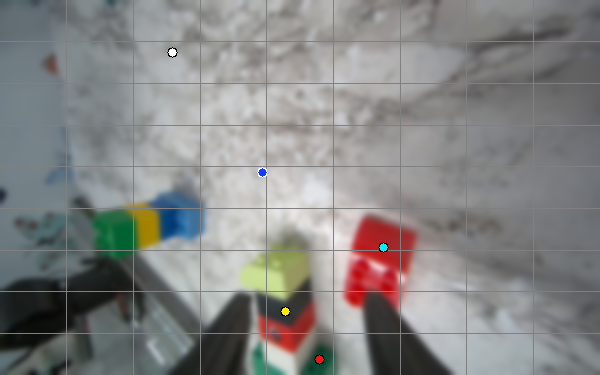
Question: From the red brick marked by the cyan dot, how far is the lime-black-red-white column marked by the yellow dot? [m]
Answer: Estimated: 0.080 m.

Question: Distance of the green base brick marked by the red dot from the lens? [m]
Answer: It's about 0.161 m away.

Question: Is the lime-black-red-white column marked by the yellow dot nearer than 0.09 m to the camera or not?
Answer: No.

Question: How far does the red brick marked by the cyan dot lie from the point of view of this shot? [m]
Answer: Somewhere near 0.116 m.

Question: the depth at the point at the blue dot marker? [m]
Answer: Roughly 0.178 m from the viewpoint.

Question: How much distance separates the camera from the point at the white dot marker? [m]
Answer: The depth is 0.218 m.

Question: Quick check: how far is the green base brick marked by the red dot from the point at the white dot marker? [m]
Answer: My estimate is 0.299 m.

